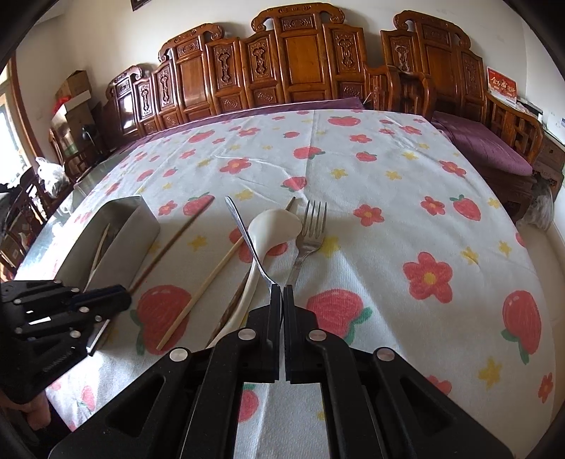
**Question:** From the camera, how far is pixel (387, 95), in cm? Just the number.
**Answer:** 58.1

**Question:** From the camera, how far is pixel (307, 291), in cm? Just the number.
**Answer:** 18.3

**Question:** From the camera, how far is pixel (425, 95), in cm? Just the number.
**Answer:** 47.5

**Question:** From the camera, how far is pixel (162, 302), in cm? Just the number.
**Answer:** 19.6

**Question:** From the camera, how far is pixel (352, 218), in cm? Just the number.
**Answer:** 23.2

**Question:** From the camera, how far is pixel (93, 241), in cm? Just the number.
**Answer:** 25.1

